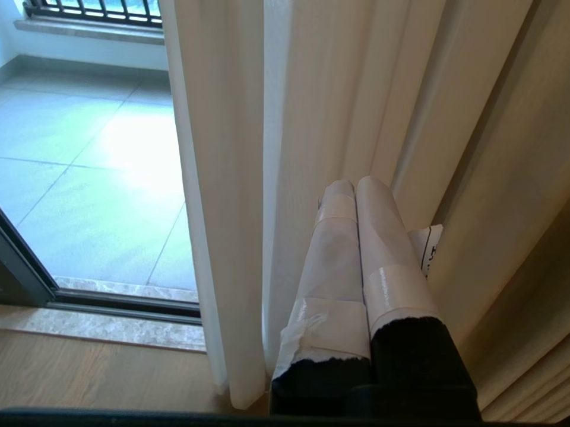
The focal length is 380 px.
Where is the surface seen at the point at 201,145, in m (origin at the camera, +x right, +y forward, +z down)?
(-0.108, 0.512, -0.089)

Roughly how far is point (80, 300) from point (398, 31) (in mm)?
1386

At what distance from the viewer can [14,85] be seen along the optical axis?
234.1cm

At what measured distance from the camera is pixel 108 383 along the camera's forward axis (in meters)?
1.185

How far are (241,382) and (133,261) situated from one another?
75.3 centimetres

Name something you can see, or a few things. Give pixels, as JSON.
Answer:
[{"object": "printed label", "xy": [431, 243]}]

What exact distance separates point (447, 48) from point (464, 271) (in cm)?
35.2

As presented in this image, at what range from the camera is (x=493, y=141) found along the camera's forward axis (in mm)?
461

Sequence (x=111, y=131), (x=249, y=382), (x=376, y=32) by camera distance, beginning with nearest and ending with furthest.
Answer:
(x=376, y=32), (x=249, y=382), (x=111, y=131)

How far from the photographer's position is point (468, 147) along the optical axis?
0.492 metres

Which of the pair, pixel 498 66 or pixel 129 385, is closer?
pixel 498 66

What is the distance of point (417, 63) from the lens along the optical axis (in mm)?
432

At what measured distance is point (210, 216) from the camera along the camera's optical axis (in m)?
0.600

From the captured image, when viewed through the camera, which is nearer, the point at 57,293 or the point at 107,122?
the point at 57,293

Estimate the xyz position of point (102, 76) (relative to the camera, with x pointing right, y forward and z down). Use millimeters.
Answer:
(-1096, 2411, -827)

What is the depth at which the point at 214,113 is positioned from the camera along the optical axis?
1.593 feet

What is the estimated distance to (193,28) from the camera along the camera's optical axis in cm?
40.5

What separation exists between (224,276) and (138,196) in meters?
1.206
